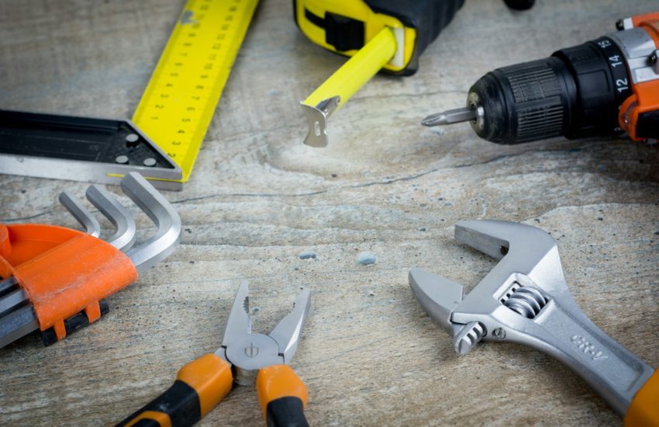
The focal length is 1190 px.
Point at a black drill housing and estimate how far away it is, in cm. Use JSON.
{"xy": [553, 96], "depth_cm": 66.2}
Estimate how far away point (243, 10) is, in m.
0.80
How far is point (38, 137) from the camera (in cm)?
69.0
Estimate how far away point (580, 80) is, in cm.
66.3
